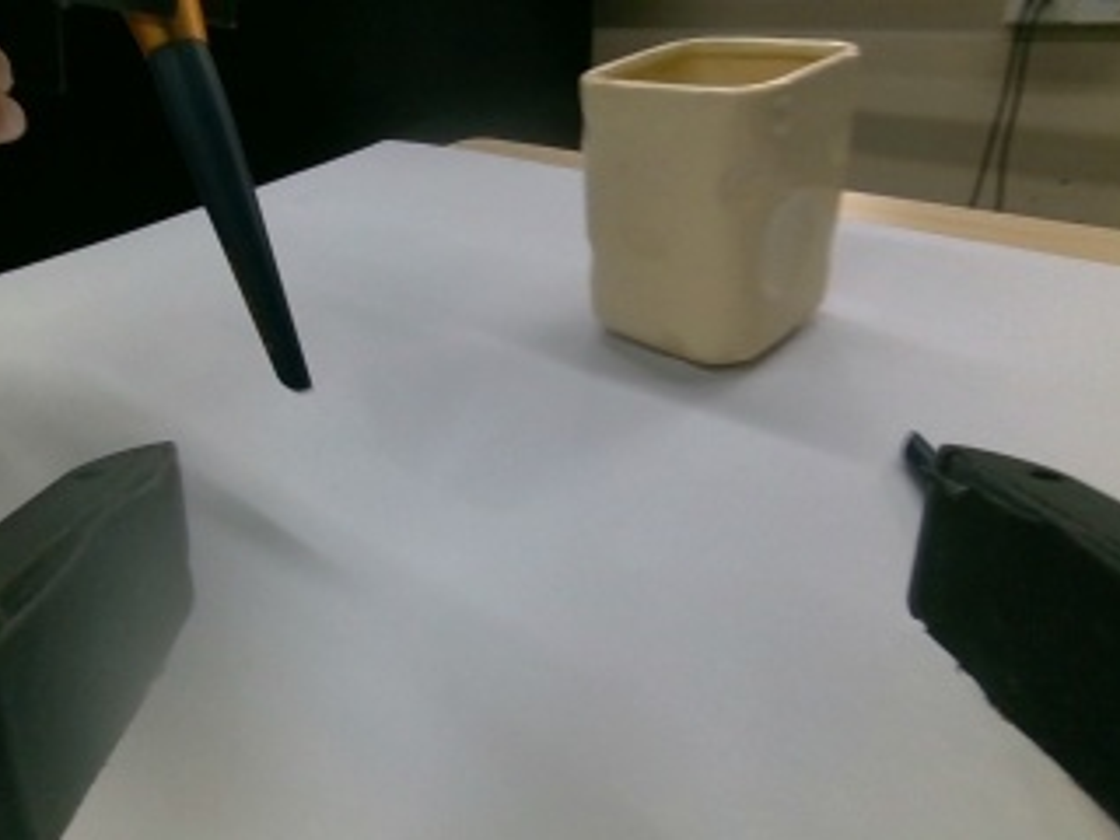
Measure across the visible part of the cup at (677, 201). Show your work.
Real size ≈ 9.4 cm
Opposite edges: (589, 201), (838, 201)
Size in the image = 838 - 589 = 249 px
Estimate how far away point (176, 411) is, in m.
0.330
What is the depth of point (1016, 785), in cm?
16.0
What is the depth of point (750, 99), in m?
0.241
